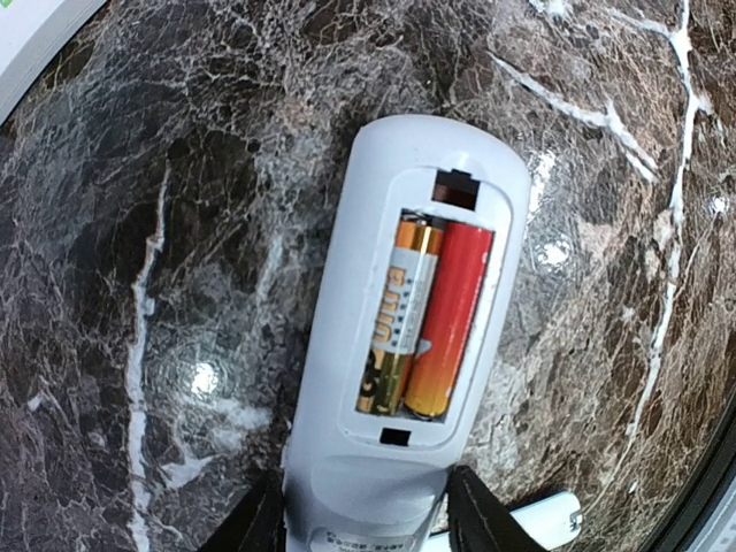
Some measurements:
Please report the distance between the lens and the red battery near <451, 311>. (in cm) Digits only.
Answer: 8.0
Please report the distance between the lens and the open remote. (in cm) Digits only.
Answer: 7.9
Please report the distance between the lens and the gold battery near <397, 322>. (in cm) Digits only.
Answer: 8.0
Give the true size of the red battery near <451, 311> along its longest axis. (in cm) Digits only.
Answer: 4.2
